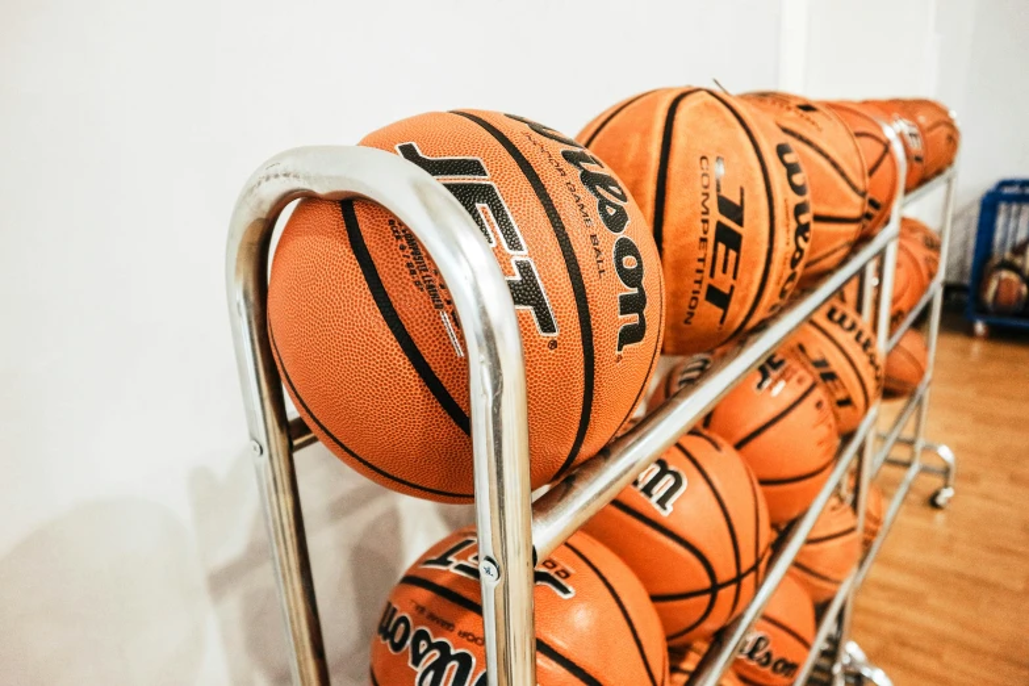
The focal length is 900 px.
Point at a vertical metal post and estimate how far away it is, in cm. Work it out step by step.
Pixel: (935, 321)
Opposite edges: (945, 489), (956, 160)
Span in the image = √((956 - 945)² + (489 - 160)²) = 329 px
True span ≈ 79.9 cm
Distance from the camera = focal length · true span / span in the image = 900 · 79.9 / 329 = 218.6 cm
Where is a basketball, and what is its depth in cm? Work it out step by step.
Pixel: (410, 323)
Opposite edges: (288, 387), (647, 225)
Span in the image = √((647 - 288)² + (387 - 225)²) = 394 px
True span ≈ 23.9 cm
Distance from the camera = focal length · true span / span in the image = 900 · 23.9 / 394 = 54.6 cm
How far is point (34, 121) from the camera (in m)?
0.646
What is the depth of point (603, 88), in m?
1.276
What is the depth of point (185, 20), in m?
0.722
